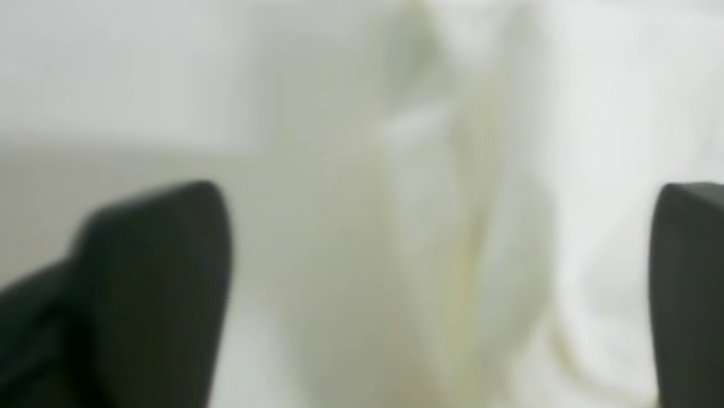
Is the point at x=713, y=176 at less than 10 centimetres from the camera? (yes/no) No.
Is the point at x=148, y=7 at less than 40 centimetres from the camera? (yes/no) Yes.
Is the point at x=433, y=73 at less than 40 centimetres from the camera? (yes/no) Yes.
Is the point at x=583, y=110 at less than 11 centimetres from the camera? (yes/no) No.
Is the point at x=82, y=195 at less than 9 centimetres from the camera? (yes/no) No.
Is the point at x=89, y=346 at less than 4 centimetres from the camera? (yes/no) No.
